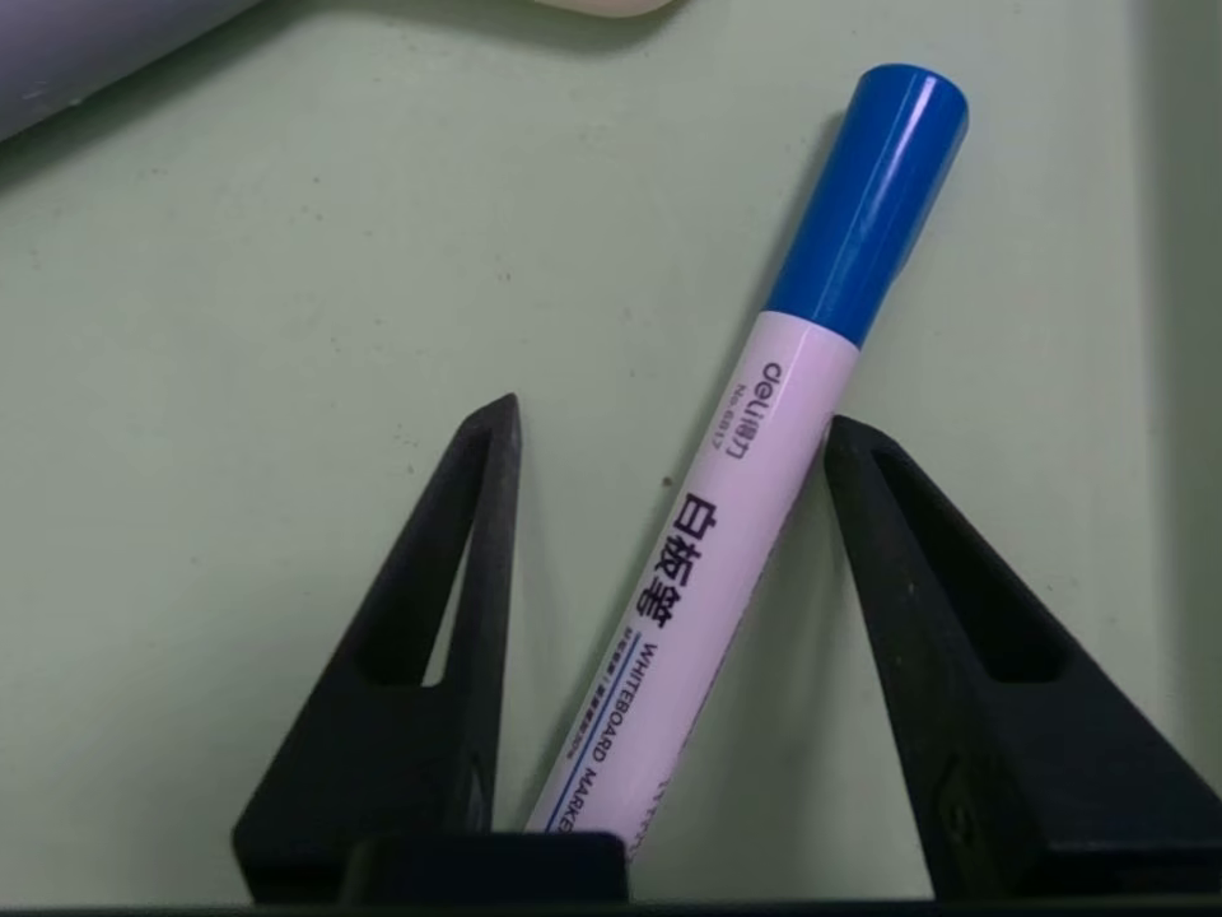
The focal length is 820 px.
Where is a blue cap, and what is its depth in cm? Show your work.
Location: (901, 131)
Edge pixels: (821, 324), (927, 71)
Apparent size = √((927 - 821)² + (324 - 71)²) = 274 px
Physical size ≈ 3.7 cm
Distance = focal length × physical size / apparent size = 820 × 3.7 / 274 = 11.1 cm
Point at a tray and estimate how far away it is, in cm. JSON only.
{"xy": [420, 205], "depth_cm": 12.4}
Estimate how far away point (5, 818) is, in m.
0.128
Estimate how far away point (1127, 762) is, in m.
0.075
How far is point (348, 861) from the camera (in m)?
0.069
